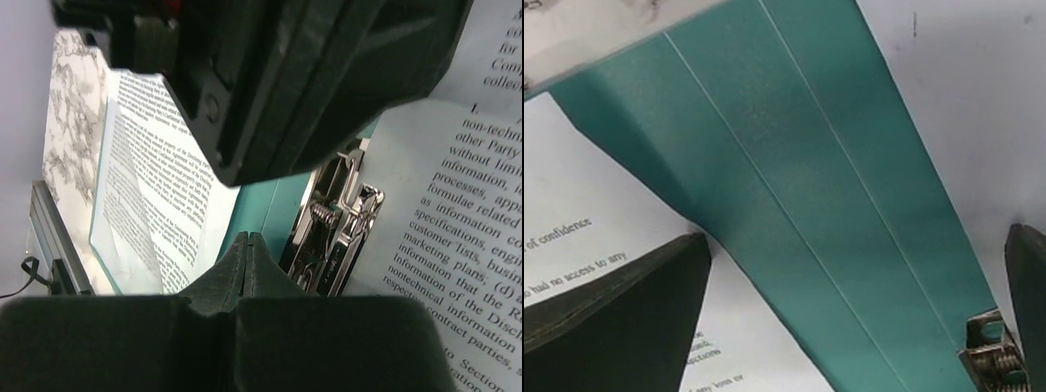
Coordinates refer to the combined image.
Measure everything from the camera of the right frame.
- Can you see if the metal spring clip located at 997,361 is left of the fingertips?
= no
